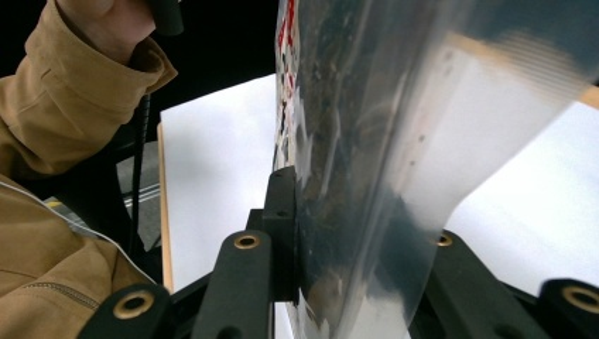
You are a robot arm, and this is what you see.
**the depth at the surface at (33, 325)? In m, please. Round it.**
0.25

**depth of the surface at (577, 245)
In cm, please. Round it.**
25

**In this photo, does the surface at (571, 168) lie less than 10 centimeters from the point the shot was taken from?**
no

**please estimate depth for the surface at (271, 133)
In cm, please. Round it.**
43

